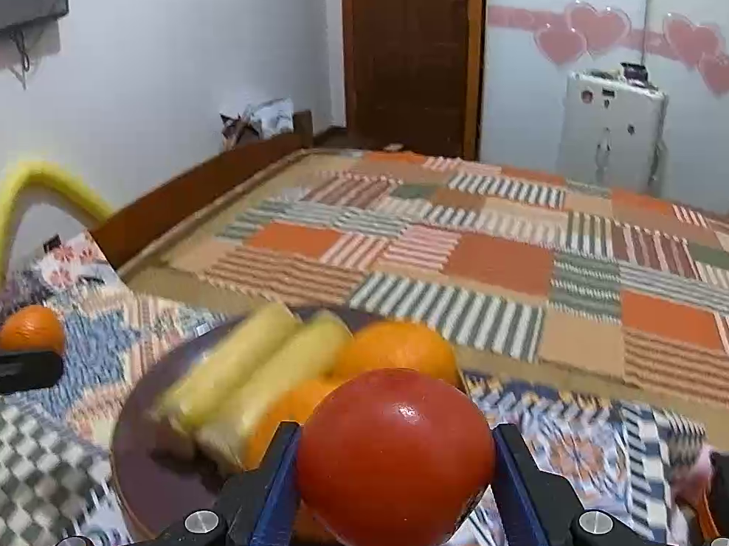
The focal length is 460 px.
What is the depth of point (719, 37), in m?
1.25
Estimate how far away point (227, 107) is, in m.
1.80
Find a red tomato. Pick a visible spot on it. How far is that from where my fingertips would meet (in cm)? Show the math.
Where the fingertips would meet: pixel (397, 451), depth: about 12.9 cm
Red tomato: pixel (397, 449), depth: about 9.2 cm
Ahead = object depth - fingertip depth = 9.2 - 12.9 = -3.7 cm
Right of the fingertips: about 0.0 cm
Down from the fingertips: about -1.1 cm
Total distance = sqrt(ahead^2 + right^2 + down^2) = sqrt((-3.7)^2 + 0.0^2 + (-1.1)^2) = 3.9 cm
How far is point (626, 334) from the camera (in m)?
0.62
